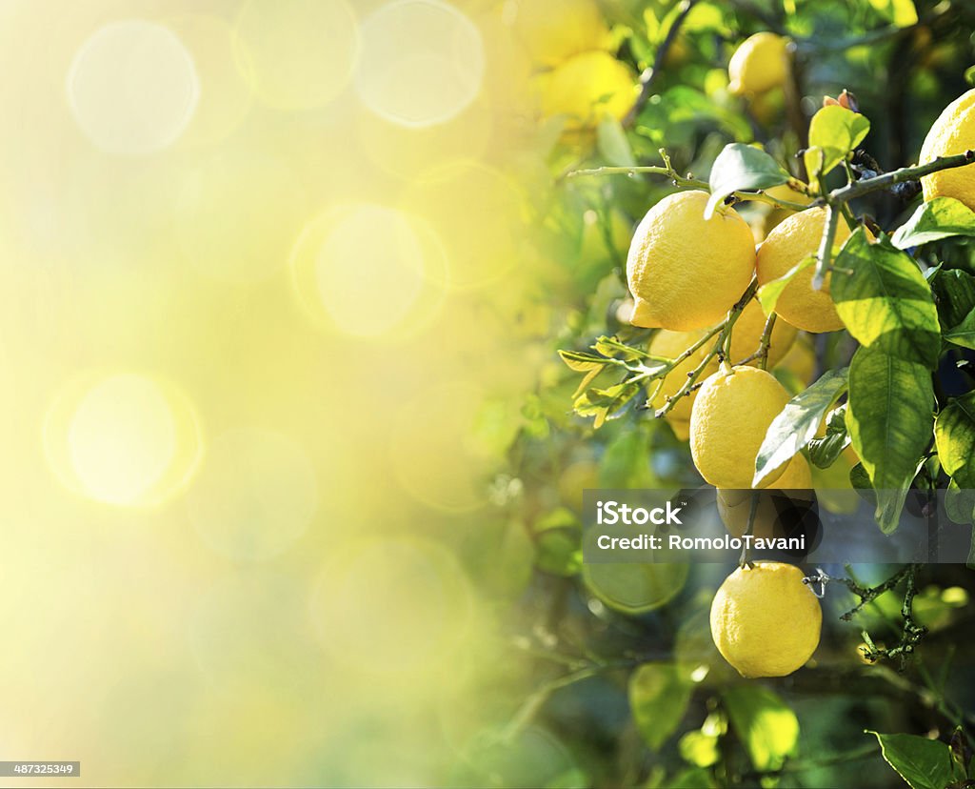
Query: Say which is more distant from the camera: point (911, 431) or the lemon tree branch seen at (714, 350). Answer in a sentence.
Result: From the camera's viewpoint, the farther of point (911, 431) and the lemon tree branch seen at (714, 350) is the lemon tree branch seen at (714, 350).
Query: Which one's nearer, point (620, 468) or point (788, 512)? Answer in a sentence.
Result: Between point (620, 468) and point (788, 512), the one more in the foreground is point (788, 512).
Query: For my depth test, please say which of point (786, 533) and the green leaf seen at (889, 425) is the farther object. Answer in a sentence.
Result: Of point (786, 533) and the green leaf seen at (889, 425), the one farther from the camera is point (786, 533).
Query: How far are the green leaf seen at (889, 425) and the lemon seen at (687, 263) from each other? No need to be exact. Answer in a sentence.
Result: Going straight from the green leaf seen at (889, 425) to the lemon seen at (687, 263) covers 143 mm.
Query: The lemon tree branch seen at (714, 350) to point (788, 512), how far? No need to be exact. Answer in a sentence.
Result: The 3D distance between the lemon tree branch seen at (714, 350) and point (788, 512) comes to 117 mm.
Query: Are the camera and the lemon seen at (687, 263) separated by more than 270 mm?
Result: Yep.
